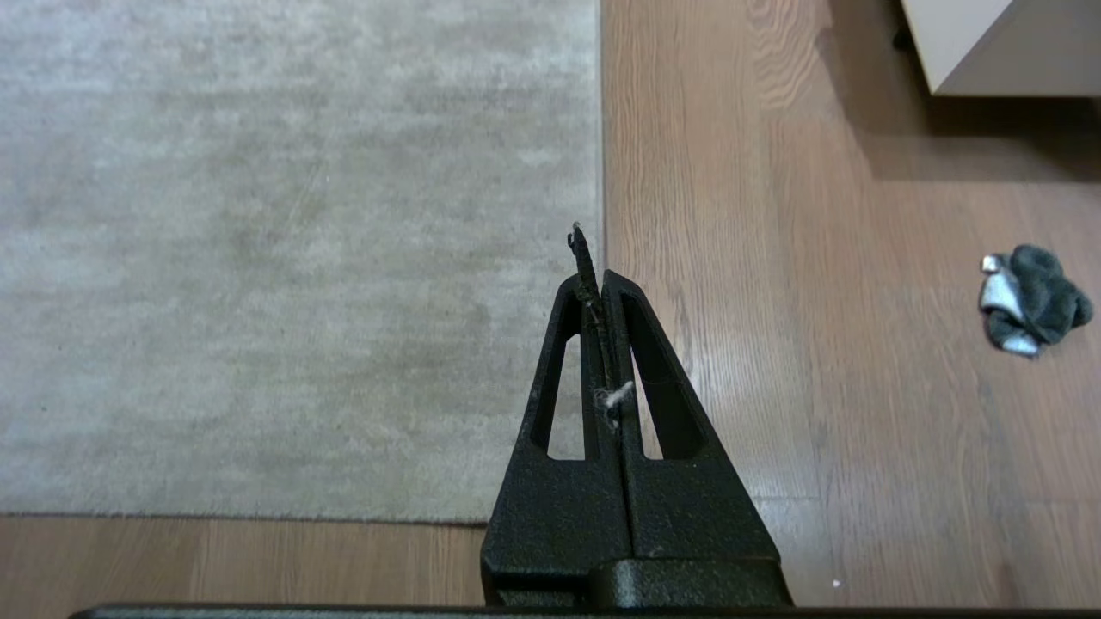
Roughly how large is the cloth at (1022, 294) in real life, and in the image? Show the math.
Physical size ≈ 14.8 cm
Edges: (995, 253), (1055, 344)
Size in the image = √((1055 − 995)² + (344 − 253)²) = 109 px
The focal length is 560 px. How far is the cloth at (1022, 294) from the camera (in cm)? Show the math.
Distance = focal length × physical size ÷ size in the image = 560 × 14.8 ÷ 109 = 76.0 cm
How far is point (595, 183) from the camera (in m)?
0.855
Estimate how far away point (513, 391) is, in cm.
72.8
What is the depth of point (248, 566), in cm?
66.3
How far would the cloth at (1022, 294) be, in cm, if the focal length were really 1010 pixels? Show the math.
Distance = focal length × physical size ÷ size in the image = 1010 × 14.8 ÷ 109 = 137.1 cm
